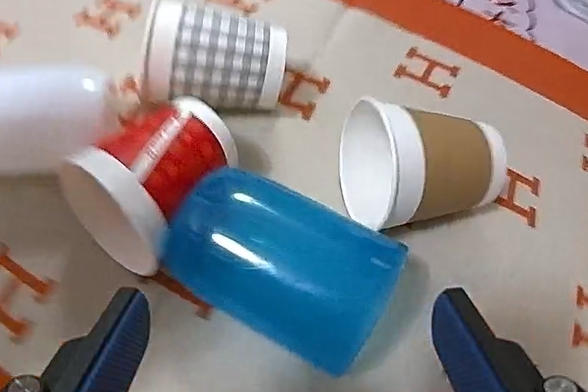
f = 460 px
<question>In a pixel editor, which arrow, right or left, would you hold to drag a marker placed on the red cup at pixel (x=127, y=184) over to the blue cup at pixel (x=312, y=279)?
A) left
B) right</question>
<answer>B</answer>
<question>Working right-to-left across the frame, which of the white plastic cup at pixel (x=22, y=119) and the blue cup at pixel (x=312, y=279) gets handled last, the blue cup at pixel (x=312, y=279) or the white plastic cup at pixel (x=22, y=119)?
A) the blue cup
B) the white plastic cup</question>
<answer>B</answer>
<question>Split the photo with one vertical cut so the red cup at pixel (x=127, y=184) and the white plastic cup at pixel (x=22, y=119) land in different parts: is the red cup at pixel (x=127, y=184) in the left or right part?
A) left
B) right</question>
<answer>B</answer>
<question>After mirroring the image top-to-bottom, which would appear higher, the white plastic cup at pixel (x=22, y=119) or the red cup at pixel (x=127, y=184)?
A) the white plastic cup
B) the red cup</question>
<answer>B</answer>
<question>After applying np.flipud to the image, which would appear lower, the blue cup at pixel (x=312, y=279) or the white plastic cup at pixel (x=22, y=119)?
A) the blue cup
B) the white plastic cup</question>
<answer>B</answer>
